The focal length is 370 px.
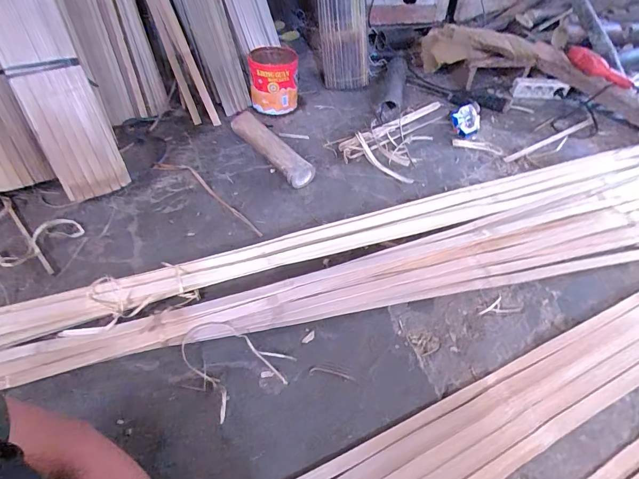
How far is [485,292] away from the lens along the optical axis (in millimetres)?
745

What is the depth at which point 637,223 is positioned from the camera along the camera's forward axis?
889mm

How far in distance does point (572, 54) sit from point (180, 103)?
141.5 centimetres

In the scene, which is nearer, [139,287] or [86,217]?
[139,287]

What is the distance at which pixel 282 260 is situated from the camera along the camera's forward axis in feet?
2.430

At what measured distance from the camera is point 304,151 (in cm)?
107.9

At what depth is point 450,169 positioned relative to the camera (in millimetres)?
1022

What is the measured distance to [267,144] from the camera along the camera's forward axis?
0.969 m

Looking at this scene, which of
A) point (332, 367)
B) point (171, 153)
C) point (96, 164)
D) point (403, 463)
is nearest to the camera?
point (403, 463)

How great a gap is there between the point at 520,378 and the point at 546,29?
5.416 ft

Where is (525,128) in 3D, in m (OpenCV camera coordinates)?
(0.665, -0.359, 1.179)

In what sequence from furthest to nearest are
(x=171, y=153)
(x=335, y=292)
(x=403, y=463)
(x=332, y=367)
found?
(x=171, y=153) → (x=335, y=292) → (x=332, y=367) → (x=403, y=463)

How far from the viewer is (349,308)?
692mm

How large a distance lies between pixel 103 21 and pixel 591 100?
1604mm

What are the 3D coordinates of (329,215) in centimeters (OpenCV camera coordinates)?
(2.3, -5.7, 86.4)

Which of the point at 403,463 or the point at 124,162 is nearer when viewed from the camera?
the point at 403,463

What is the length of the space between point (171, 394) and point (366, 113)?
949 mm

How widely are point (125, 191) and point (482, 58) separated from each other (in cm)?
124.1

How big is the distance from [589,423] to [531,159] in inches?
30.91

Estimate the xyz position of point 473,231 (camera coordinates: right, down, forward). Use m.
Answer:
(0.350, -0.019, 0.829)

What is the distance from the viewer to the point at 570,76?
51.11 inches

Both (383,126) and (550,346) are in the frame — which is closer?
(550,346)

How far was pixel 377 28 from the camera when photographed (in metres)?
1.482
